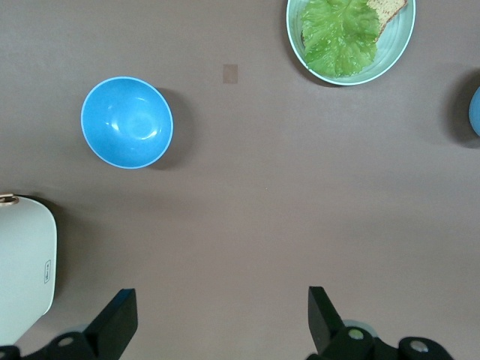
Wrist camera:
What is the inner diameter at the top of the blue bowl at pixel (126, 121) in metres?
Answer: 0.12
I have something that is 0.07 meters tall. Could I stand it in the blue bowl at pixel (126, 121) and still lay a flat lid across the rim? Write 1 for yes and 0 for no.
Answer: 0
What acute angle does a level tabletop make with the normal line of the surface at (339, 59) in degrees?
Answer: 87
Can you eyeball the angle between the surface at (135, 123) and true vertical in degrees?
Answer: 89
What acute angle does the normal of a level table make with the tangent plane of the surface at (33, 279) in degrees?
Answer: 2
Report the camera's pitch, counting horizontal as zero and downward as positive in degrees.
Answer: 77
